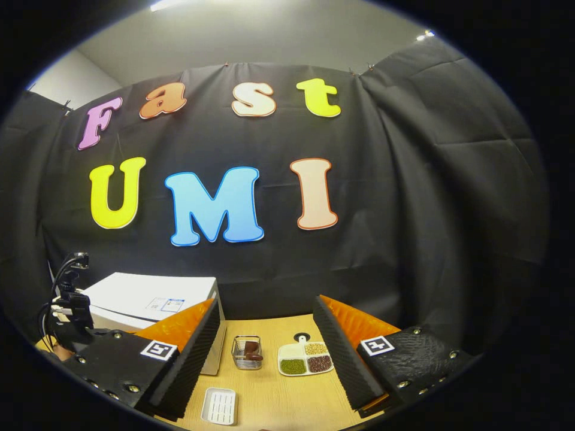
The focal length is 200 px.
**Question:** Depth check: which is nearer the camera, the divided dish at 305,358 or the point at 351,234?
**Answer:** divided dish at 305,358

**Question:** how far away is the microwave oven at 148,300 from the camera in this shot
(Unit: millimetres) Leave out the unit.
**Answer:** 339

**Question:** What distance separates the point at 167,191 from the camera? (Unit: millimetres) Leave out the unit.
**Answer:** 578

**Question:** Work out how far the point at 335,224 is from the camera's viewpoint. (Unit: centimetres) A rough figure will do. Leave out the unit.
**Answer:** 72

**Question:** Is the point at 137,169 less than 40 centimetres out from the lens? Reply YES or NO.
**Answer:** NO

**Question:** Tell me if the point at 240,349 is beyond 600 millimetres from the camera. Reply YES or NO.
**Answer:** NO

